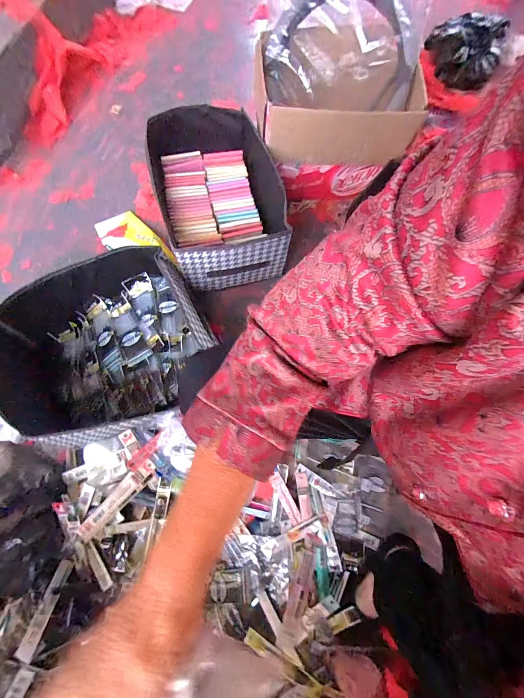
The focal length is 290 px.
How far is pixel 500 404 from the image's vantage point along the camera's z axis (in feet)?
0.48

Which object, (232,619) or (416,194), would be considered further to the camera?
(232,619)

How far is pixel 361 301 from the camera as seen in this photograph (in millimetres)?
169

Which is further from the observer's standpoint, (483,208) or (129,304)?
(129,304)

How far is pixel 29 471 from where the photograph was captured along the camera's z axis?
1.944 feet

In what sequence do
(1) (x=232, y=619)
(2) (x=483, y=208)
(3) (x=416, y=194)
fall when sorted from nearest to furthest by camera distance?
(2) (x=483, y=208)
(3) (x=416, y=194)
(1) (x=232, y=619)

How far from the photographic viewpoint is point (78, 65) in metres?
1.04

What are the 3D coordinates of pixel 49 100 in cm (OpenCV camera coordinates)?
(-70.6, -81.6, 97.3)

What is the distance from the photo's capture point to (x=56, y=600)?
20.01 inches

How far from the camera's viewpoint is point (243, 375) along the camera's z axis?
212mm

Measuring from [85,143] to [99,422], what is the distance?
978mm

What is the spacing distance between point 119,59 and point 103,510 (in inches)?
60.64

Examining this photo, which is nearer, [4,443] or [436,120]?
[4,443]

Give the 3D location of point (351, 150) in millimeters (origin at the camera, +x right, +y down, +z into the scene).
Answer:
(228, -509, 797)

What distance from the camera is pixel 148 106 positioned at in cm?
108.8

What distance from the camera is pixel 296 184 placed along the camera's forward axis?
36.21 inches

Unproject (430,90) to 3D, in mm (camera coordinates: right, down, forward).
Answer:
(602, -927, 1137)

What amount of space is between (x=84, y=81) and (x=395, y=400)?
149.2 centimetres

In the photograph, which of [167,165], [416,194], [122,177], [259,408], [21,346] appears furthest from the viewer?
[122,177]

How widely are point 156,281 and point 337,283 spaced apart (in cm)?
64.4

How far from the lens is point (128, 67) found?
1.14 metres

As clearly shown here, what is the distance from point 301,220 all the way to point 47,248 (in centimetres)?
78.3

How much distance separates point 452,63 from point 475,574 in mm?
1587
